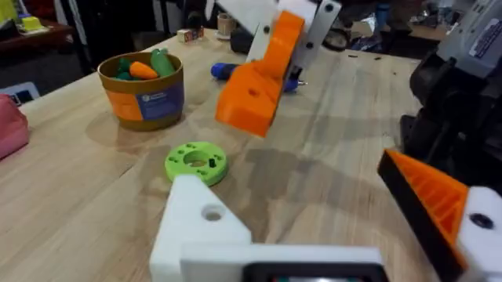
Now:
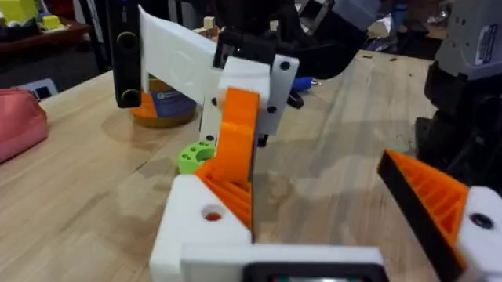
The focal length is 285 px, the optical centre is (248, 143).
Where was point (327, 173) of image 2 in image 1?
[315, 172]
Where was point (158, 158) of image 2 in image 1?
[144, 162]
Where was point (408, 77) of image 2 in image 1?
[392, 75]
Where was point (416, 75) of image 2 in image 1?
[400, 74]
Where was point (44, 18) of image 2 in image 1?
[23, 19]
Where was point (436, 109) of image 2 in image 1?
[420, 106]
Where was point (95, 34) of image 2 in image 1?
[78, 36]
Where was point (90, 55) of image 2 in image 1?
[73, 57]
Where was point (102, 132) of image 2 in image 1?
[86, 136]
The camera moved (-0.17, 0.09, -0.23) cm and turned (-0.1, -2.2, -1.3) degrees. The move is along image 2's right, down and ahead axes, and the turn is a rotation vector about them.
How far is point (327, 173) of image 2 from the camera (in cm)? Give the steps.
Match in image 1: (315, 172)
Lens distortion: small
With the camera's turn undone = (315, 172) rotated by (0.1, 2.2, 1.3) degrees = (326, 173)
Shift in x = 326 − 327 = -1 px, too small to triangulate
Estimated depth ≈ 42.9 cm
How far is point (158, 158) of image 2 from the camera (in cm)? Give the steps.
Match in image 1: (144, 162)
Lens distortion: small
With the camera's turn undone = (144, 162) rotated by (0.1, 2.2, 1.3) degrees = (156, 159)
Shift in x = 156 − 158 = -2 px, too small to triangulate
Estimated depth ≈ 44.6 cm
